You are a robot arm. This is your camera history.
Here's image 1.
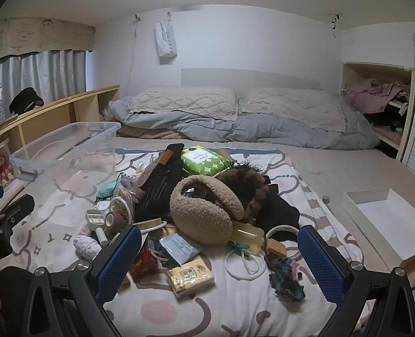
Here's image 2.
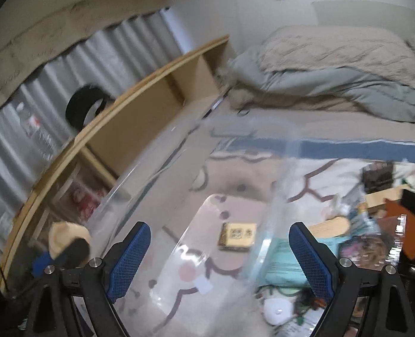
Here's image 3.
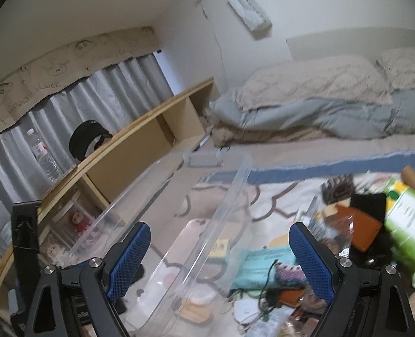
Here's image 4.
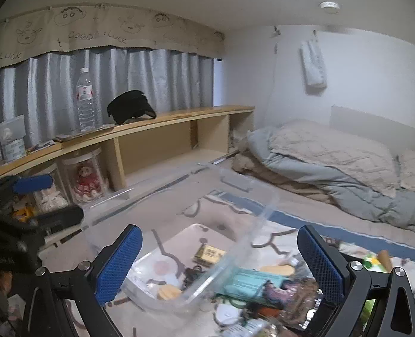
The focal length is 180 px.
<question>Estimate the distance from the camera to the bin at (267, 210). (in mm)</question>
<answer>343 mm</answer>
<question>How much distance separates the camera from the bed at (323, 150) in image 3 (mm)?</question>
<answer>548 mm</answer>
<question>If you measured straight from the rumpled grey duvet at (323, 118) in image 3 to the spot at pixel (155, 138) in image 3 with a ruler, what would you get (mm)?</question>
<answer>914 mm</answer>
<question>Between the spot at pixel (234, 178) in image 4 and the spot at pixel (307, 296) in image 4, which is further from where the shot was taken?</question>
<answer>The spot at pixel (234, 178) in image 4</answer>
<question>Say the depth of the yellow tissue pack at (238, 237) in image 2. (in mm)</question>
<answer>343 mm</answer>
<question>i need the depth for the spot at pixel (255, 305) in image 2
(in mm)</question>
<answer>249 mm</answer>
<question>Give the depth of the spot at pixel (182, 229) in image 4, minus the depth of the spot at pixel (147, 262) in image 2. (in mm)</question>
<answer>176 mm</answer>
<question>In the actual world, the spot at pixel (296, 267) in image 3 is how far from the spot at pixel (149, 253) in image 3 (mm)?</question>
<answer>384 mm</answer>
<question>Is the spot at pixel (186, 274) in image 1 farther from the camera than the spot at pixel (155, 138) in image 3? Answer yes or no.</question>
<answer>No</answer>
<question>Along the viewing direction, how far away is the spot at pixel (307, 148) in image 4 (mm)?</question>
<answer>765 mm</answer>
